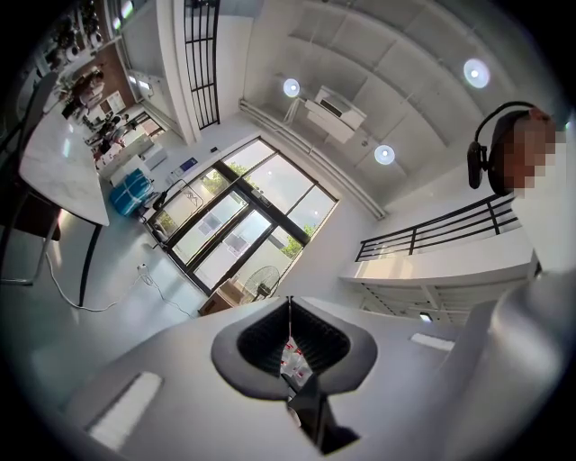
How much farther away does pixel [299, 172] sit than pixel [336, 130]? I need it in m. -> 1.02 meters
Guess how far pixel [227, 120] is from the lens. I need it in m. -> 3.71 meters
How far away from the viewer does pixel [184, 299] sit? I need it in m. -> 1.80 meters
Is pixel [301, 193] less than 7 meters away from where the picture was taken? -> Yes
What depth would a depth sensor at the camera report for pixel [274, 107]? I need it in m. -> 4.16 meters
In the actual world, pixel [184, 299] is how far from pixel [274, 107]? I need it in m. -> 6.45 meters
